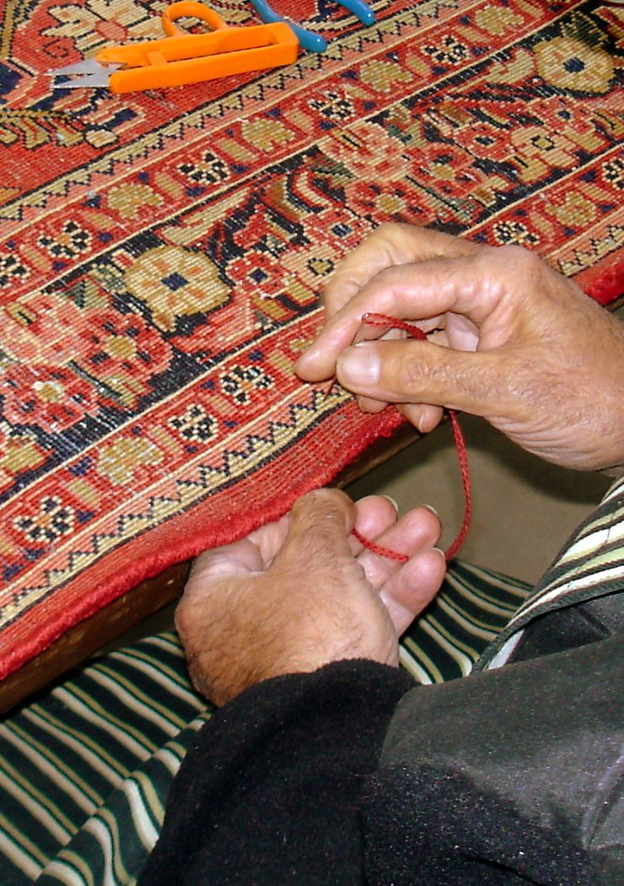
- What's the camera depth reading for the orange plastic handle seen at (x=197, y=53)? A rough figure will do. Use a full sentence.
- Along the camera's viewing axis, the orange plastic handle seen at (x=197, y=53) is 72cm out.
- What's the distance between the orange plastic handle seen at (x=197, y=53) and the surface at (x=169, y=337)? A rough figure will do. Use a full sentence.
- Taking depth into account, the orange plastic handle seen at (x=197, y=53) and the surface at (x=169, y=337) are 16cm apart.
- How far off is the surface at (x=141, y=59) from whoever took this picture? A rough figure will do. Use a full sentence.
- As far as I can tell, the surface at (x=141, y=59) is 71cm from the camera.
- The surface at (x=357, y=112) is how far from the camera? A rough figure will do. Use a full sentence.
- From the viewpoint of this photo, the surface at (x=357, y=112) is 72cm away.
